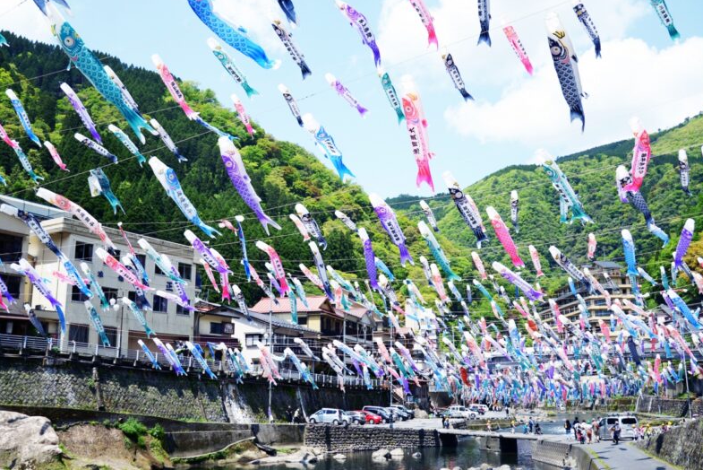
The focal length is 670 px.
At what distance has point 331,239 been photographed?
6771 centimetres

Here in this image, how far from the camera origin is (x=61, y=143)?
53.8m

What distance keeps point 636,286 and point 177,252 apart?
91.7ft

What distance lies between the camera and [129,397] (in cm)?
3241

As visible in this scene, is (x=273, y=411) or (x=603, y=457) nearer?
(x=603, y=457)

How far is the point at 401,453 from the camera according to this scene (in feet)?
126

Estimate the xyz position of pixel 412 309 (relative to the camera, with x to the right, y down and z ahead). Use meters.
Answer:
(3.46, 4.25, 38.26)

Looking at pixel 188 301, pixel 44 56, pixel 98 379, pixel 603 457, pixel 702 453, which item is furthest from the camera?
pixel 44 56

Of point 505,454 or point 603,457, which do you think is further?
point 505,454

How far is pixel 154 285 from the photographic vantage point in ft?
137

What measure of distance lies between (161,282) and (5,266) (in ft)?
33.3

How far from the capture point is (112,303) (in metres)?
36.1

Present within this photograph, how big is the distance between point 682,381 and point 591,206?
52.4ft

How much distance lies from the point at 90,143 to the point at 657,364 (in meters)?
43.6

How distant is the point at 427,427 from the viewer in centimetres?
4461

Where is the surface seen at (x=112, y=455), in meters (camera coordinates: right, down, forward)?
(-9.57, 8.77, 26.68)

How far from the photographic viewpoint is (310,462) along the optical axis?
113ft

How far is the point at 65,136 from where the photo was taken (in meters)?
54.3

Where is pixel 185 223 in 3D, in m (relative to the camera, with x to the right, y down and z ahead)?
(-11.91, -0.82, 47.51)

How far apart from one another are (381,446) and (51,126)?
126ft

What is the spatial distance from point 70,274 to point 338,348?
2748 cm

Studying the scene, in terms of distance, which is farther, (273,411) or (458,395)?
(458,395)

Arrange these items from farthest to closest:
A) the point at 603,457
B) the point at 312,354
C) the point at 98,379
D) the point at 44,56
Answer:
the point at 44,56 > the point at 312,354 > the point at 98,379 > the point at 603,457
